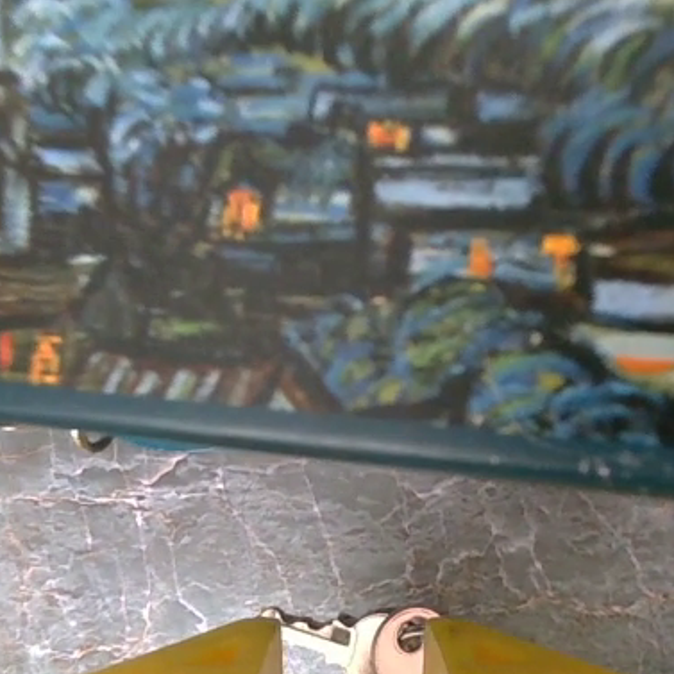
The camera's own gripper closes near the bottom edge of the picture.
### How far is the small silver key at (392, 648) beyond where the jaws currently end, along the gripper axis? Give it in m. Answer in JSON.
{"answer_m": 0.018}

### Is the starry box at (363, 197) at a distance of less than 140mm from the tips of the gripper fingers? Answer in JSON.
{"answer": true}

